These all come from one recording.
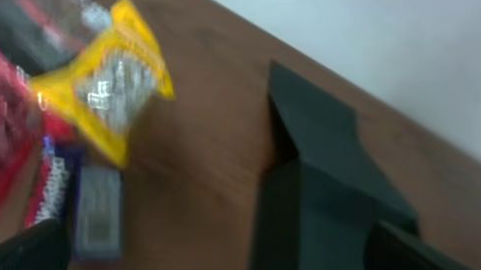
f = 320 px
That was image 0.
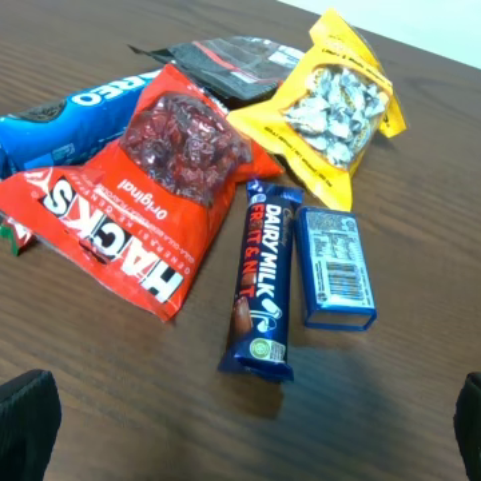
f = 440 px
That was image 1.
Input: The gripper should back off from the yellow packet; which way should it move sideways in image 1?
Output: Left.
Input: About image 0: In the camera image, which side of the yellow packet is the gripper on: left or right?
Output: Right.
